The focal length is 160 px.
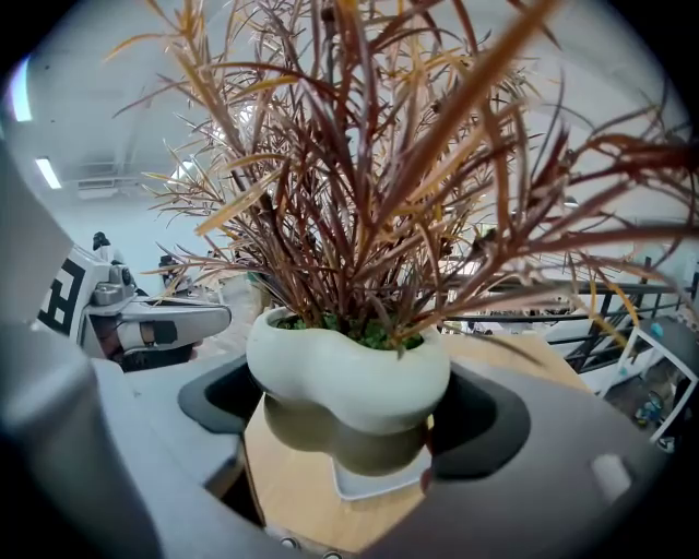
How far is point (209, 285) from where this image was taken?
2.539m

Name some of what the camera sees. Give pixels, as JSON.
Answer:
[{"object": "small white tray", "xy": [378, 478]}, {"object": "potted flower", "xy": [347, 371]}]
